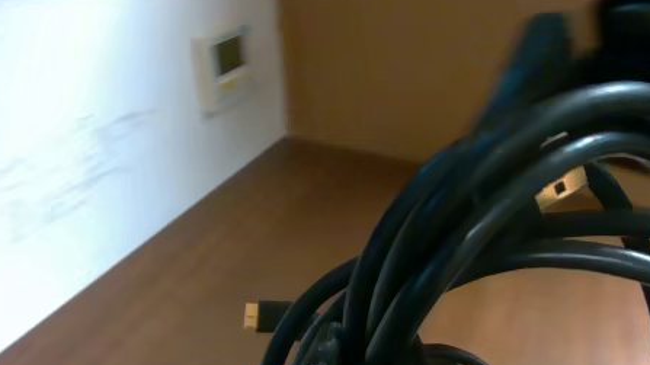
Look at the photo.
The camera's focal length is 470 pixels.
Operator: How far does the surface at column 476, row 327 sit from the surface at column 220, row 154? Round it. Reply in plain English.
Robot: distance from the surface at column 220, row 154 to the surface at column 476, row 327 is roughly 52 cm
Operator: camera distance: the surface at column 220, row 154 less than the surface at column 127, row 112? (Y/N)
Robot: N.
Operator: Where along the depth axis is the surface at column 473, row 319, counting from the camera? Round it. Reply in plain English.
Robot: Measured from the camera, the surface at column 473, row 319 is 57 cm away.
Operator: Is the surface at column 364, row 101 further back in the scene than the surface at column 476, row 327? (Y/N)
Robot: Y.
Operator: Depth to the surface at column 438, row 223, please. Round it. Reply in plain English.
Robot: The picture puts the surface at column 438, row 223 at a depth of 8 cm.
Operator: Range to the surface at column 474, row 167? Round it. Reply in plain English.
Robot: Looking through the camera, the surface at column 474, row 167 is about 8 cm away.
